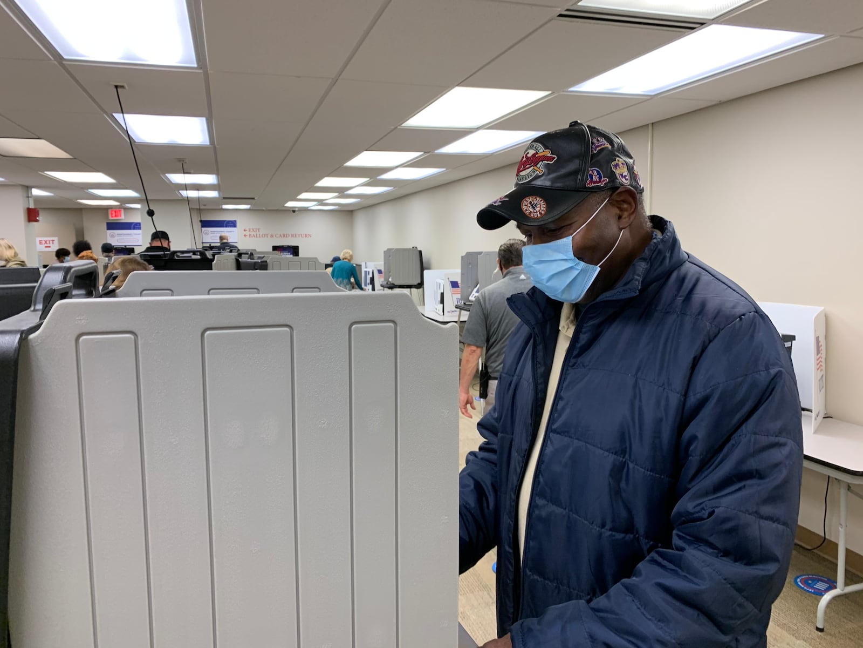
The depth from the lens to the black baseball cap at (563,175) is 114.6 cm.
